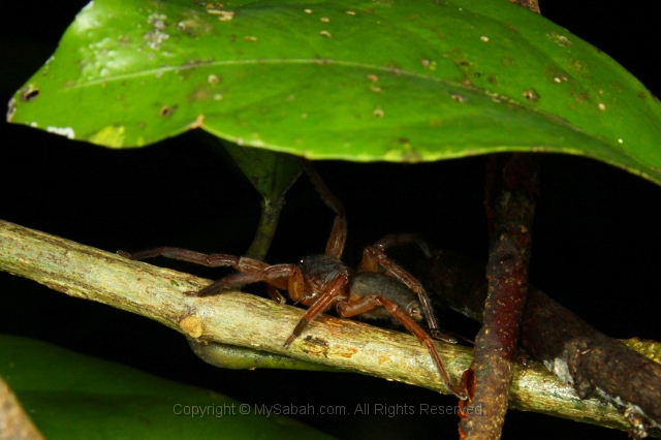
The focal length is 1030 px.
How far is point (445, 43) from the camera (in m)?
0.122
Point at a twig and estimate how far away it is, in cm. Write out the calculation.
Position in the image: (501, 293)
Edges: (484, 438), (520, 153)
Span in pixels = sqrt((520 - 484)**2 + (438 - 153)**2) = 287 px
Real span ~ 3.7 cm
Depth = focal length * real span / span in pixels = 1030 * 3.7 / 287 = 13.3 cm
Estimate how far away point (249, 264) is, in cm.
16.0
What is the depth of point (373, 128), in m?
0.106
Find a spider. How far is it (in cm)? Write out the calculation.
Position in the image: (335, 281)
Edges: (121, 253), (455, 340)
Span in pixels = sqrt((455 - 121)**2 + (340 - 253)**2) = 345 px
Real span ~ 5.7 cm
Depth = focal length * real span / span in pixels = 1030 * 5.7 / 345 = 17.0 cm
